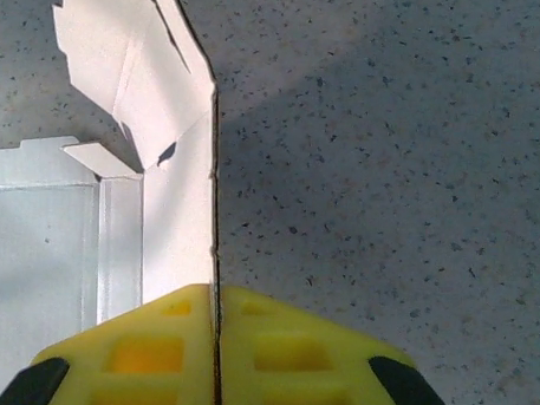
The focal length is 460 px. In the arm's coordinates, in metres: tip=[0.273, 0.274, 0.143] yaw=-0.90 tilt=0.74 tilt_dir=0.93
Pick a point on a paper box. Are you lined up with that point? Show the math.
Paper box: pixel (7, 250)
Where the gripper would land if it went straight down: (279, 279)
Error right in the picture ≈ -0.149 m
Error up in the picture ≈ 0.013 m
Picture right, in the arm's axes = (cos(yaw), sin(yaw)) = (cos(-0.90), sin(-0.90)) = (0.622, -0.783)
Picture up, in the arm's axes = (-sin(yaw), cos(yaw)) = (0.783, 0.622)
Move = error right × picture right + error up × picture up = -0.149 × (0.622, -0.783) + 0.013 × (0.783, 0.622) = (-0.082, 0.125) m
Goal = tip + move = (0.273, 0.274) + (-0.082, 0.125) = (0.191, 0.399) m
Distance to move = √((-0.082)² + 0.125²) = 0.149 m
Lined up (within 0.02 m)? 0.149 ≥ 0.02, so no
